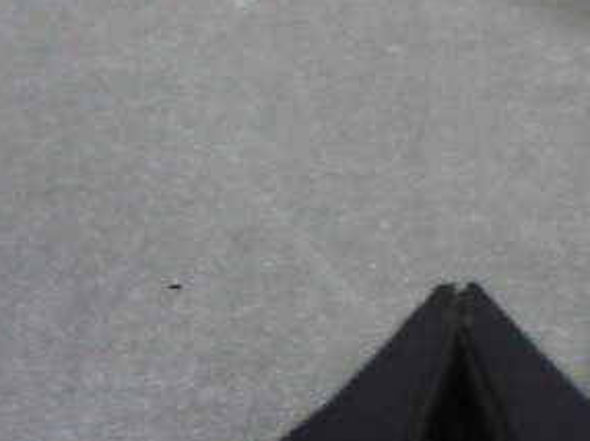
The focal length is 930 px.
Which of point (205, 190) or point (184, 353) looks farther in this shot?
point (205, 190)

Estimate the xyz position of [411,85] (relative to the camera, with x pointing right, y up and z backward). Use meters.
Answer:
(0.048, 0.057, -0.392)

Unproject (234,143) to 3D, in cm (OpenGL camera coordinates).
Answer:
(-2.2, 2.9, -35.7)

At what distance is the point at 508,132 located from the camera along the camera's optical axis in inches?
14.48

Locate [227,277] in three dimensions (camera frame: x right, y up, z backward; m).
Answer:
(-0.020, -0.017, -0.303)

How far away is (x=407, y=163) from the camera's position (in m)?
0.350

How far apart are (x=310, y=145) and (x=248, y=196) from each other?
38mm

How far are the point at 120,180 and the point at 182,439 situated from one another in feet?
0.364

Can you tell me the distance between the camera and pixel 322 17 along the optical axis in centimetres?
43.4

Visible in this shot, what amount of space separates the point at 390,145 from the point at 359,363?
10.9 cm

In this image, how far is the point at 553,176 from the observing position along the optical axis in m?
0.347

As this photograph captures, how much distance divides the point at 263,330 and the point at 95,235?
0.221ft

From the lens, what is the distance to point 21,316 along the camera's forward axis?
0.951ft

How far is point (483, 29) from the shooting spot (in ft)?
1.419

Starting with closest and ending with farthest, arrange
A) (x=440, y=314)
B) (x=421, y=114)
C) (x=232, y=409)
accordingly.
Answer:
(x=440, y=314)
(x=232, y=409)
(x=421, y=114)

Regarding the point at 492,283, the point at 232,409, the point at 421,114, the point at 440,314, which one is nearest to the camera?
the point at 440,314

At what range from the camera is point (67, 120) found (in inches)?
14.29

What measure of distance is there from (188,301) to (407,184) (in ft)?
0.303

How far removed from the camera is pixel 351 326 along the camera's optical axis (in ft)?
0.943

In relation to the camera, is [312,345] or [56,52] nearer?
[312,345]

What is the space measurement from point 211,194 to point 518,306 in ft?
0.368

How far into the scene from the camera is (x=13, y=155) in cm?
34.7

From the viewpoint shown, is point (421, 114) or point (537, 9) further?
point (537, 9)
